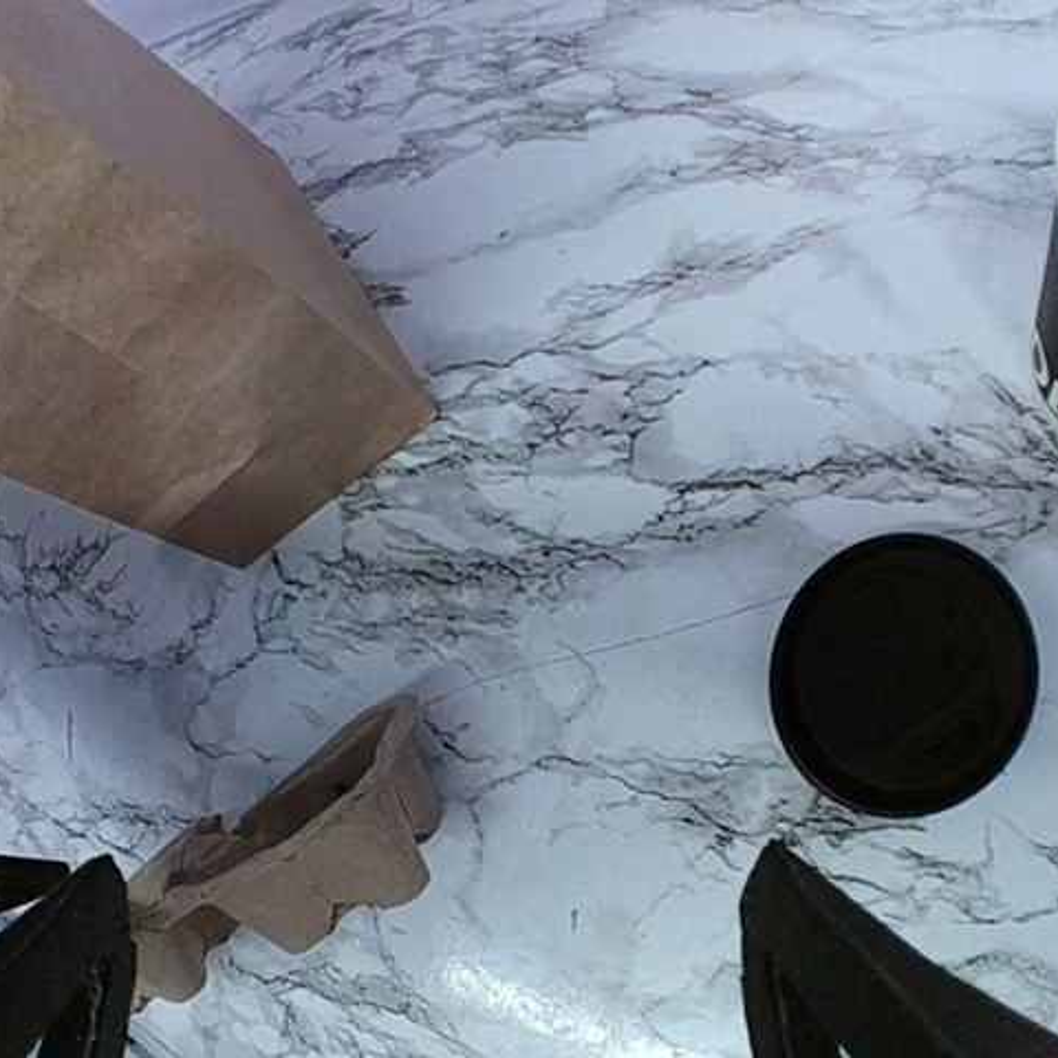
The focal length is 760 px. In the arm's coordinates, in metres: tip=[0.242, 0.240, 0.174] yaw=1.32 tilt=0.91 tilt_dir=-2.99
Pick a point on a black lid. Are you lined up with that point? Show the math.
Black lid: pixel (904, 666)
Spot straight below the gripper: (659, 833)
Error right in the picture ≈ 0.083 m
Error up in the picture ≈ 0.042 m
Picture right, in the arm's axes = (cos(yaw), sin(yaw)) = (cos(1.32), sin(1.32)) = (0.248, 0.969)
Picture up, in the arm's axes = (-sin(yaw), cos(yaw)) = (-0.969, 0.248)
Move = error right · picture right + error up · picture up = 0.083 · (0.248, 0.969) + 0.042 · (-0.969, 0.248) = (-0.020, 0.091) m
New position = tip + move = (0.242, 0.240) + (-0.020, 0.091) = (0.222, 0.331) m
Length of the move = √((-0.020)² + 0.091²) = 0.093 m
Lined up (within 0.02 m)? 0.093 ≥ 0.02, so no
